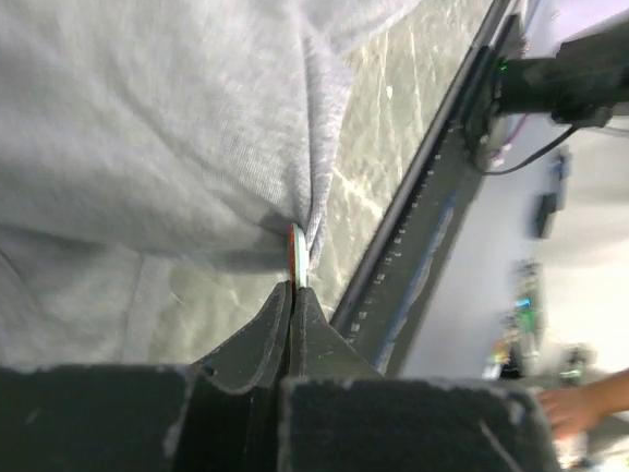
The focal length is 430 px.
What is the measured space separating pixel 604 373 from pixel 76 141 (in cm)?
116.0

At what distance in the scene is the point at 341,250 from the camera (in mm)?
323

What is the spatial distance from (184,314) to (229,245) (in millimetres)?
72

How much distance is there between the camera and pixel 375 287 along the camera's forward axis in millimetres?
374

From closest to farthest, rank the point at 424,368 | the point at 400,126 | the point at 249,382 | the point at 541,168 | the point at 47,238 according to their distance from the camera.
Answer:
the point at 249,382 → the point at 47,238 → the point at 400,126 → the point at 424,368 → the point at 541,168

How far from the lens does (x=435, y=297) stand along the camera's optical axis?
0.478m

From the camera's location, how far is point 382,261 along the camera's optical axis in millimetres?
377

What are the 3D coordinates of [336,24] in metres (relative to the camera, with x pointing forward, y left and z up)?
(0.275, -0.014, 0.135)

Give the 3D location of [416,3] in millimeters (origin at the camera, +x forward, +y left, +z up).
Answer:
(344, -82, 187)

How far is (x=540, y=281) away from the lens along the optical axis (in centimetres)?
86.2

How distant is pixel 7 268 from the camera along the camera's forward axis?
14.8 centimetres

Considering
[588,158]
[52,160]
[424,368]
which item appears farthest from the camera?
[588,158]

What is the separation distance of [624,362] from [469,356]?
601 mm

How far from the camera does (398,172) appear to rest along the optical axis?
373 millimetres

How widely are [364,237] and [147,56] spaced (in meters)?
0.222

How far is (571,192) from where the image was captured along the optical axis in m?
1.090

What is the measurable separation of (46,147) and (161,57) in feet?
0.181

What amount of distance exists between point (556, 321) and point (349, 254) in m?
0.945

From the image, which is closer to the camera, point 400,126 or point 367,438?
point 367,438

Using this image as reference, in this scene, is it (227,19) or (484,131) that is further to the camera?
(484,131)

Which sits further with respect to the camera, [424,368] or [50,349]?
[424,368]

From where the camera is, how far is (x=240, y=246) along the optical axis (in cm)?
16.8

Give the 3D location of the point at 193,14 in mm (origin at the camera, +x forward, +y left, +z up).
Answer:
(169, 48, 87)
